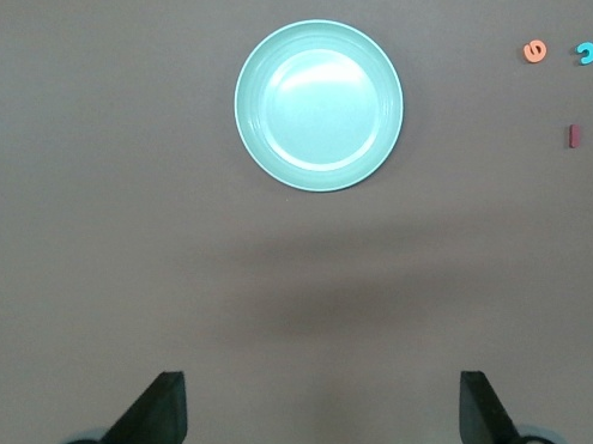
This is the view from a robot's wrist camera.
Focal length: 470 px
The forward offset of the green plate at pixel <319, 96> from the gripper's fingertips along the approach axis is sixteen inches.
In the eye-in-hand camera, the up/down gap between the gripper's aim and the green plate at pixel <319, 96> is six inches up.
